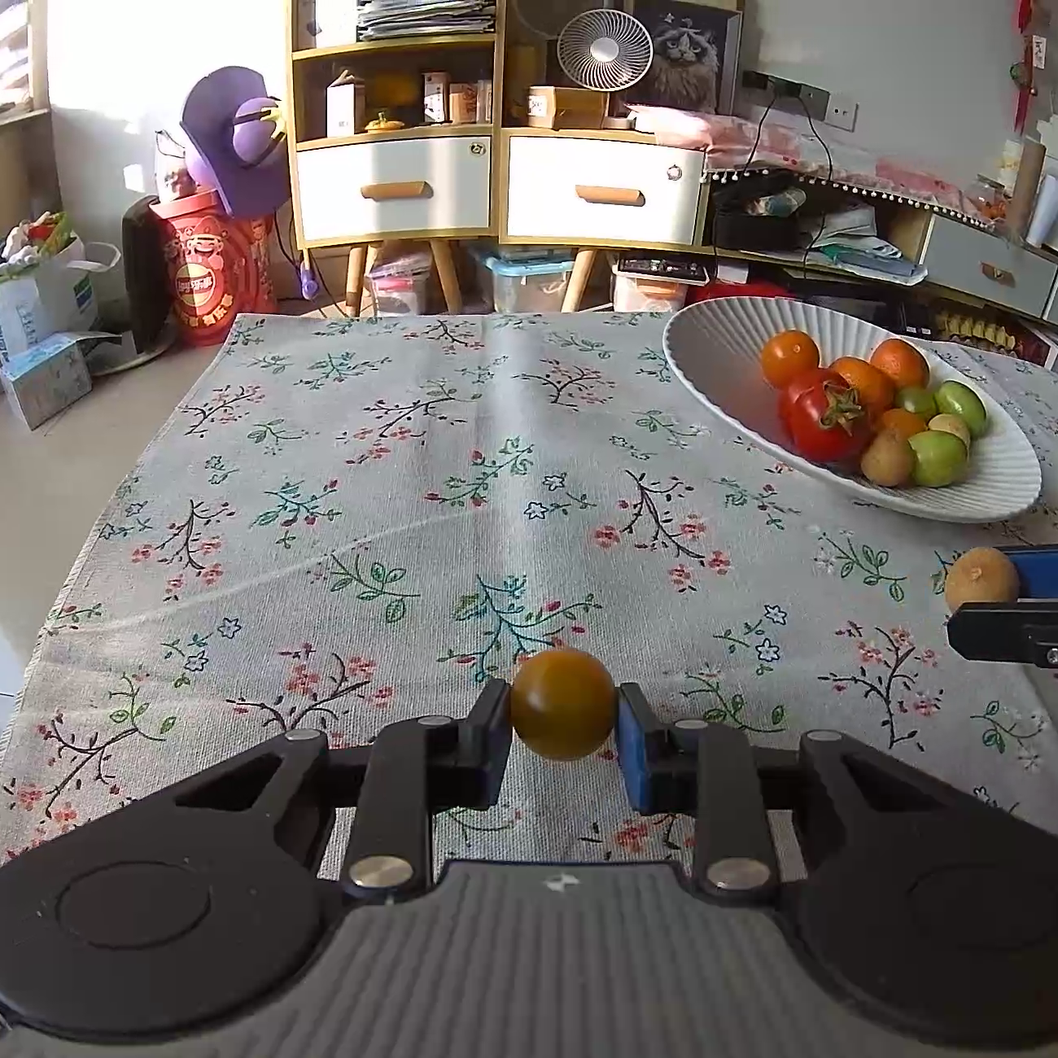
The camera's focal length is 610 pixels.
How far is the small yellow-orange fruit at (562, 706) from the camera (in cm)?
14.8
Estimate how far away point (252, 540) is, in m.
0.220
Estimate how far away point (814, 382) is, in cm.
26.5
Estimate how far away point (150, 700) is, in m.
0.165
